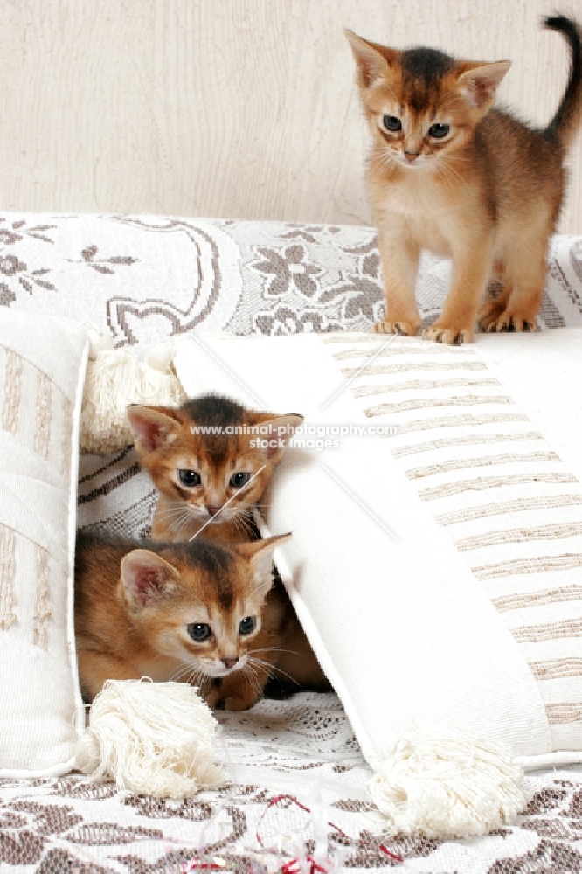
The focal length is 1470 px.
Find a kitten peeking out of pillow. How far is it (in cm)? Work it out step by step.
Position in the image: (208, 464)
Endpoints: (152, 525), (295, 413)
Size in the image = sqrt((295 - 152)^2 + (525 - 413)^2) = 182 px
Physical size ≈ 11.4 cm
Distance from the camera = focal length * physical size / size in the image = 1470 * 11.4 / 182 = 92.1 cm
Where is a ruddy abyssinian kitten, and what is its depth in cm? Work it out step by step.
Position in the image: (187, 618)
Endpoints: (75, 590), (311, 651)
Size in the image = sqrt((311 - 75)^2 + (651 - 590)^2) = 244 px
Physical size ≈ 14.3 cm
Distance from the camera = focal length * physical size / size in the image = 1470 * 14.3 / 244 = 86.2 cm
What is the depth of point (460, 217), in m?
1.043
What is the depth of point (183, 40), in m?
1.247
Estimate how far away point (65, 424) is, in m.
0.929
